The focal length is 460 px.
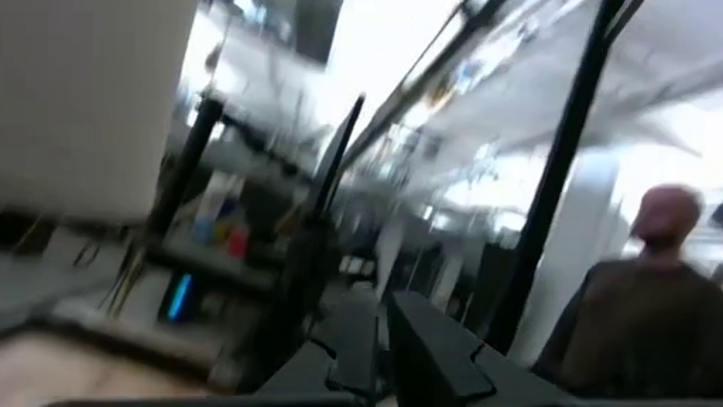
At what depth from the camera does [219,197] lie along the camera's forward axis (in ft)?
4.750

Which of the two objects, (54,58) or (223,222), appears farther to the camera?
(223,222)

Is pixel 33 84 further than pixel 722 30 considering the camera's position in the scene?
No

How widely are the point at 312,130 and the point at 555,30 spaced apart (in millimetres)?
2560

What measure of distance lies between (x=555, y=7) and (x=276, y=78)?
2.754m

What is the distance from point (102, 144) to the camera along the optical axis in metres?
0.303

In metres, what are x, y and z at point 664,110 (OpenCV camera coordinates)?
(2.149, -0.654, 3.331)

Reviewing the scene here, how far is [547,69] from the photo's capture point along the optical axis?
3.657 m

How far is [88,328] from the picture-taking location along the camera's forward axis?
820 mm

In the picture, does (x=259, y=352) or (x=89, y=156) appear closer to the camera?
(x=89, y=156)

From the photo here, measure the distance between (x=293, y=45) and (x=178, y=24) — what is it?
462.8 centimetres

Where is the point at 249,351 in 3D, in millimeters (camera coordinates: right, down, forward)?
(-198, 261, 787)

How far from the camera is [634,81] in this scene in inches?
129.37

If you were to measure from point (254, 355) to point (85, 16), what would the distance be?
0.626 metres

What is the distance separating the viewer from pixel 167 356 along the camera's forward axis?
2.721 feet

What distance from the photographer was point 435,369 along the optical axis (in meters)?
0.069

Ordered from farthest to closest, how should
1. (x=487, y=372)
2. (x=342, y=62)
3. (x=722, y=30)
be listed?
(x=342, y=62) → (x=722, y=30) → (x=487, y=372)

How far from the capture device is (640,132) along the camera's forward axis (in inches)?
139.36

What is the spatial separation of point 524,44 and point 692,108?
1.229 metres

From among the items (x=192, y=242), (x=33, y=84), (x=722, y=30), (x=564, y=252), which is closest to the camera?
(x=33, y=84)

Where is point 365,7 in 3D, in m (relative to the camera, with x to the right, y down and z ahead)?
(0.026, -1.753, 4.187)

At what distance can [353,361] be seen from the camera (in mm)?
67

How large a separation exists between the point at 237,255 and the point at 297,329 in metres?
0.604
